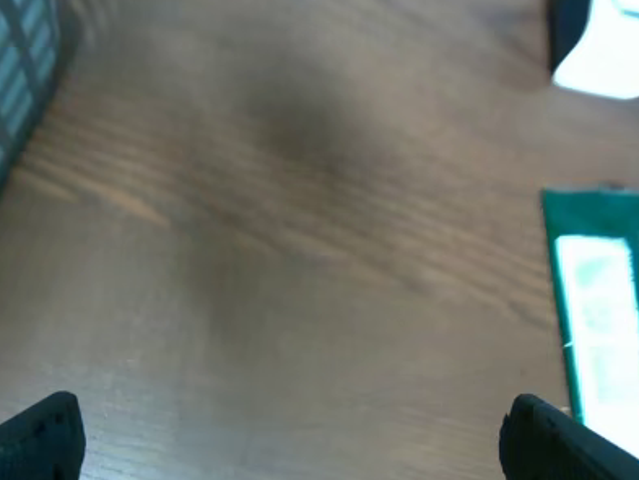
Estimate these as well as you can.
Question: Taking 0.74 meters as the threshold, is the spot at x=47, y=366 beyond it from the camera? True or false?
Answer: false

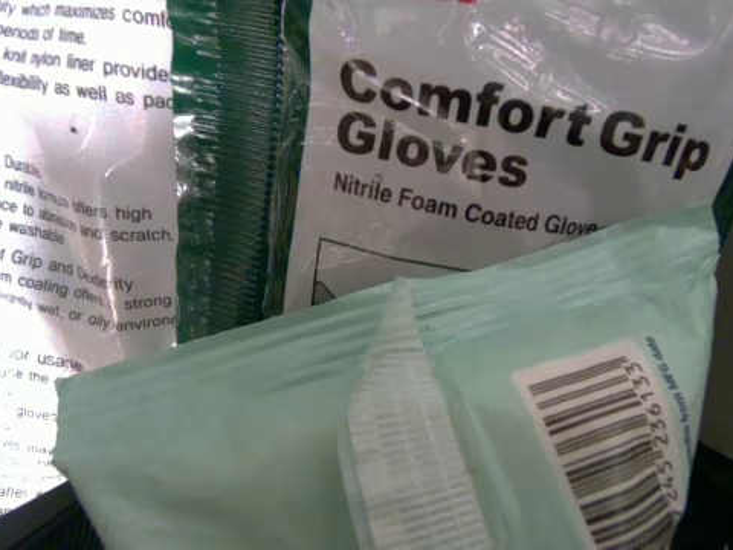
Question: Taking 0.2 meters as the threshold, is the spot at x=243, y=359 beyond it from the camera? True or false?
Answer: false

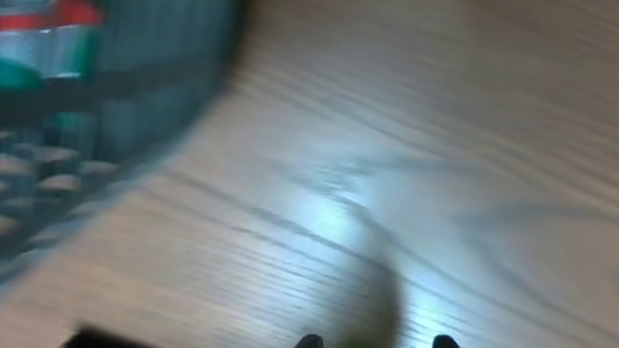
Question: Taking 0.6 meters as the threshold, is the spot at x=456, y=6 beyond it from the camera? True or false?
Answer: false

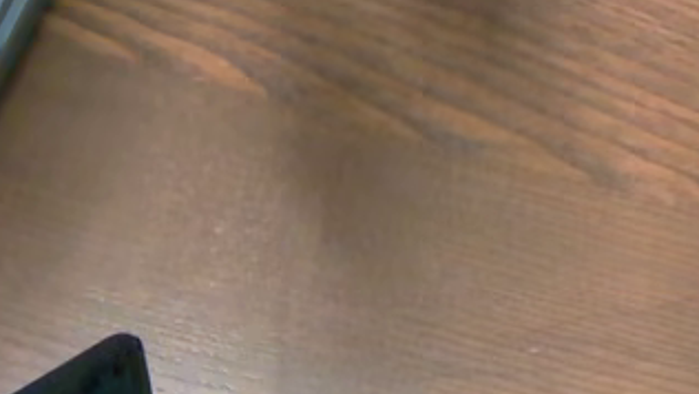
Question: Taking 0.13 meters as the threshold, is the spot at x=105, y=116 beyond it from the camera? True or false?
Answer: true

